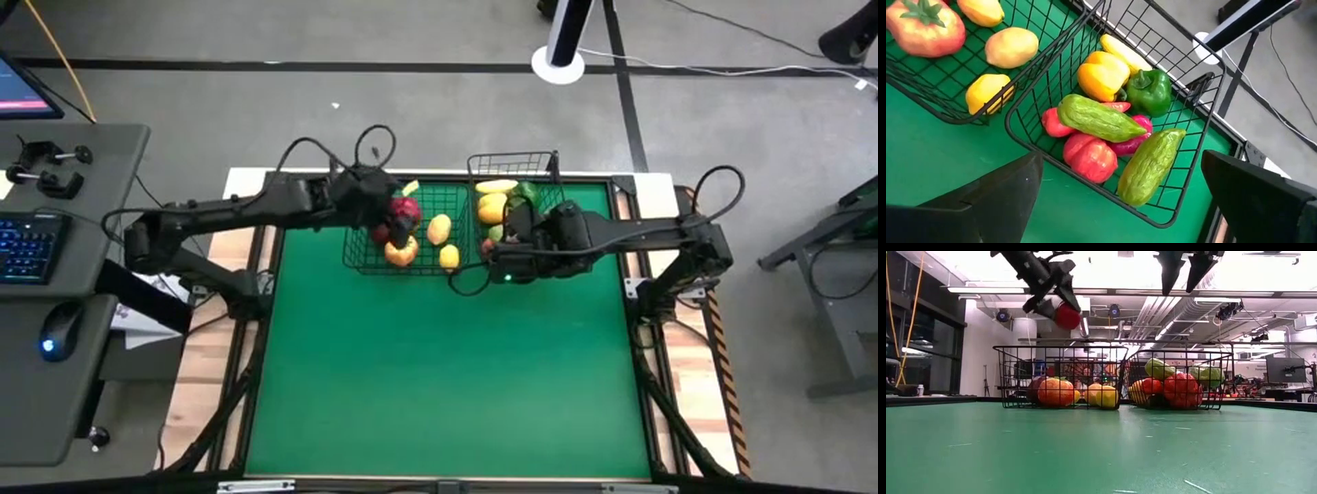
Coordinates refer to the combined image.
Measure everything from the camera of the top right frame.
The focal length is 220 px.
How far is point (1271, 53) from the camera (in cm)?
217.0
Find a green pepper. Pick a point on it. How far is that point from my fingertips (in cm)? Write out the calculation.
Where the fingertips would meet: pixel (1124, 159), depth ≈ 10.9 cm
Green pepper: pixel (1149, 92), depth ≈ 34.9 cm
Forward = object depth - fingertip depth = 34.9 - 10.9 = 24.0 cm
Right of the fingertips ≈ 6.3 cm
Down from the fingertips ≈ -6.6 cm
Straight-line distance = √(forward² + right² + down²) = √(24.0² + 6.3² + (-6.6)²) = 25.7 cm
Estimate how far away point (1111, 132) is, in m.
0.29
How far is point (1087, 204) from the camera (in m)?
0.34
